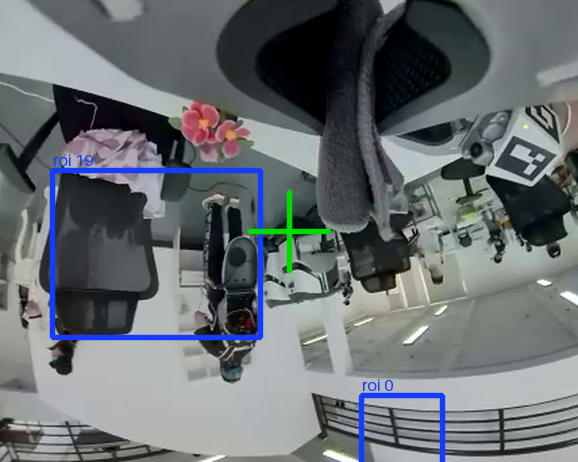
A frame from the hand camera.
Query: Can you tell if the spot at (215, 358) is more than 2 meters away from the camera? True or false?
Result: True
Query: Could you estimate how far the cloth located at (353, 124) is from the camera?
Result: 0.08 meters
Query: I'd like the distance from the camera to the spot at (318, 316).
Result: 5.55 meters
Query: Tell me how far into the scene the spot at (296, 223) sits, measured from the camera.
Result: 2.60 meters
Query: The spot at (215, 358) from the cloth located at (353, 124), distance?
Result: 3.21 meters
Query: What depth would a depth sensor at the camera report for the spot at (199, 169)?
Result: 1.65 meters
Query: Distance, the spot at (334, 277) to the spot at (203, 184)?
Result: 1.90 meters
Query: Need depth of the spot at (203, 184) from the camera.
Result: 1.84 meters
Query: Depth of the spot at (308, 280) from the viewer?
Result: 2.52 meters
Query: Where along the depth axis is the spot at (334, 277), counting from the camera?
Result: 2.66 meters
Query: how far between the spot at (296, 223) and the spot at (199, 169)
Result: 1.32 meters
